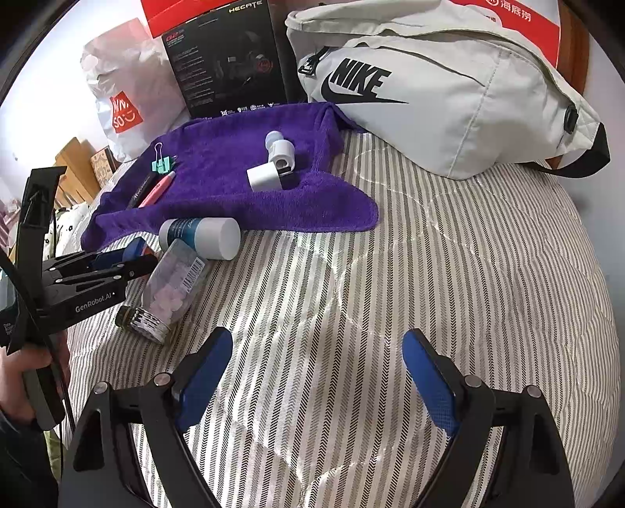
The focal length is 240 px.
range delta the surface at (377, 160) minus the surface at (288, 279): 68 mm
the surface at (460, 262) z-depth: 172 mm
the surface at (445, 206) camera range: 205 mm
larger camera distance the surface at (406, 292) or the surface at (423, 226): The surface at (423, 226)
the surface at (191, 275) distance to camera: 173 mm
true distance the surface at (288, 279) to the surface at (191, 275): 79 mm
